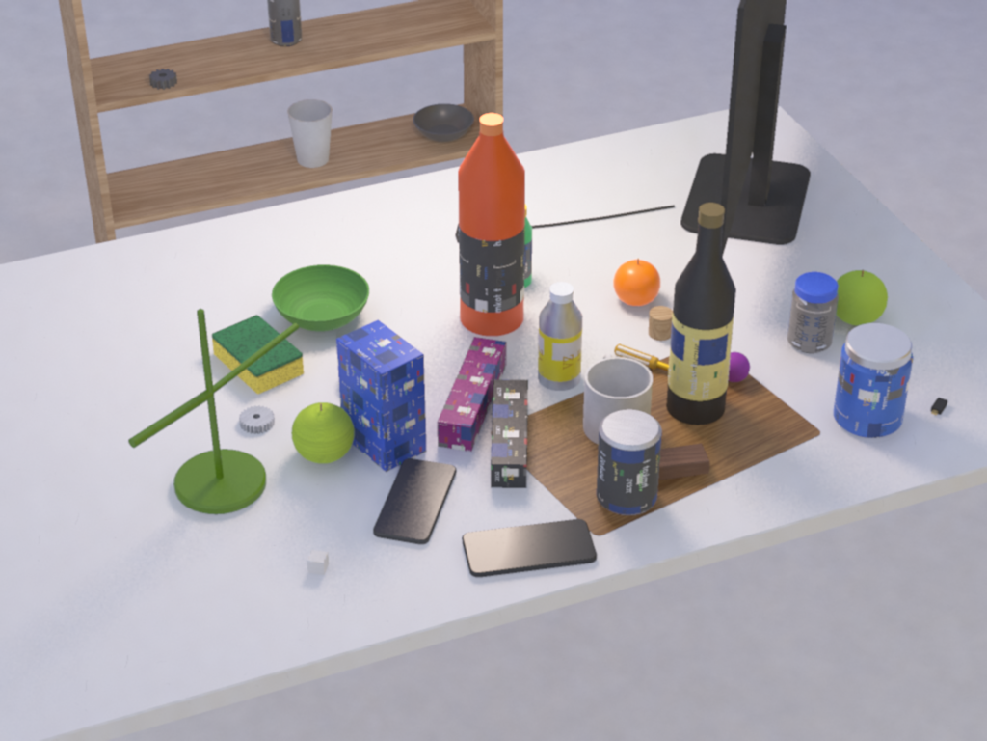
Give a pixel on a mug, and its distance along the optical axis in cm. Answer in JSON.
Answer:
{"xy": [614, 391], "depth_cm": 242.8}

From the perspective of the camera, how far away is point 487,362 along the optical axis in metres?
2.455

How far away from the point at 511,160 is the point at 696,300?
317mm

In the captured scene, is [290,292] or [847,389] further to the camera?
[290,292]

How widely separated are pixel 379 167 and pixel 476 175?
51.42 inches

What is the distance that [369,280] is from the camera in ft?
8.773

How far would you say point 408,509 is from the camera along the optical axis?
2277mm

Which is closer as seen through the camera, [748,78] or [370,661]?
[370,661]

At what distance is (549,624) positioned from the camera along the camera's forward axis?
3.090m

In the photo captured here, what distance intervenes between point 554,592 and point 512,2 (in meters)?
2.930

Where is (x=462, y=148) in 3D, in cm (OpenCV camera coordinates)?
(-6.2, -44.2, 376.8)

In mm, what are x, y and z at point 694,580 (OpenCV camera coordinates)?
(336, 351, 3172)

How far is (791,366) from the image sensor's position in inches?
99.03

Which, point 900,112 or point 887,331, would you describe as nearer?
point 887,331

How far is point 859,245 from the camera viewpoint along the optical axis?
2743 mm

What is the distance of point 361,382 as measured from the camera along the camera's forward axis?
229.9 centimetres

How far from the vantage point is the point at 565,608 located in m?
3.120

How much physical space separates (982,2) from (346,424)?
10.072 ft
